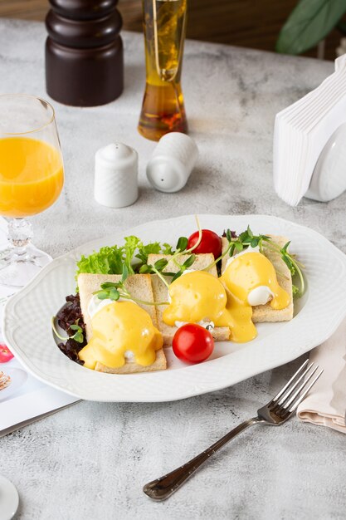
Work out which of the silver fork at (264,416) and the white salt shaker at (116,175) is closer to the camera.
The silver fork.
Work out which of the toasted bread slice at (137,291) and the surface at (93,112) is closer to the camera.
The toasted bread slice at (137,291).
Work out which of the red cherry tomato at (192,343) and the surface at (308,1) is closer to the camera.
The red cherry tomato at (192,343).
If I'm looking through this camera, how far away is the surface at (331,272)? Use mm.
~1113 millimetres.
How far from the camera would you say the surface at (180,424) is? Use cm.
~98.7 centimetres.
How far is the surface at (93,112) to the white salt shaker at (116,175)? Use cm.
~21.6 centimetres.
